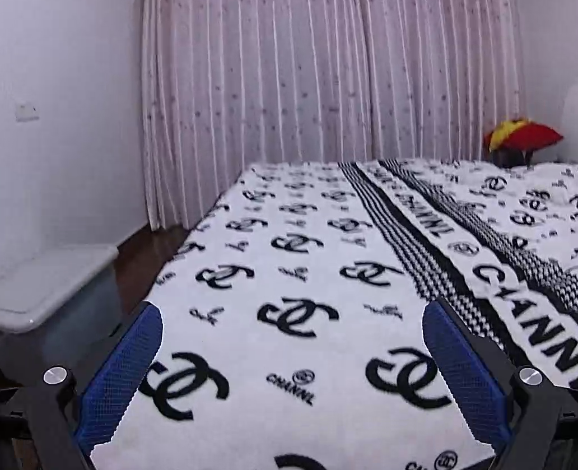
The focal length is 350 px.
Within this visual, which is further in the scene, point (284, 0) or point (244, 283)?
point (284, 0)

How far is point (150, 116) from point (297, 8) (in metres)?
1.36

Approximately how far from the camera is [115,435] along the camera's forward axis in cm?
30.7

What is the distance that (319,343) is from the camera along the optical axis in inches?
17.45

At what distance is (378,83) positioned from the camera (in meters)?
2.27

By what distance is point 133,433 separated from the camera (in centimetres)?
31.2

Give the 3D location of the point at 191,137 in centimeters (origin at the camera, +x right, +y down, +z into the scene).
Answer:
(-74.3, -72.9, 246.7)

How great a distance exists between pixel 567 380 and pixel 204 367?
1.548 ft

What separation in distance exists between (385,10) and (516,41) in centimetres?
119.7

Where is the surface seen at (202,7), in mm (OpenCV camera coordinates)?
(-660, -1688, 2118)

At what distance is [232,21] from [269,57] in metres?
0.41

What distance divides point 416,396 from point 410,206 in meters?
0.76

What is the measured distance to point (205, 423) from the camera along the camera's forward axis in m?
0.33

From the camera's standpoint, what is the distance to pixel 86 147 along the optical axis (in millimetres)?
1727

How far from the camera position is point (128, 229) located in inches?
91.05

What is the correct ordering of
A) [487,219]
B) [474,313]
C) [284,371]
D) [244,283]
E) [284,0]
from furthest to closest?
[284,0], [487,219], [244,283], [474,313], [284,371]

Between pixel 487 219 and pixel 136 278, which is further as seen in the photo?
pixel 136 278

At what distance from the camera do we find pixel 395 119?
235.3cm

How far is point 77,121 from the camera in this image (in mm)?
1611

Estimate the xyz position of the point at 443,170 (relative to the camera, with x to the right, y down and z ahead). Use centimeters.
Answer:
(74.4, -30.5, 152.6)

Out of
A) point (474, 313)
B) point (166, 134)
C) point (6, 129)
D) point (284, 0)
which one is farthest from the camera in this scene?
point (166, 134)

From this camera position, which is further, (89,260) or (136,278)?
(136,278)

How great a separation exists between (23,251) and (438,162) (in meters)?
2.13
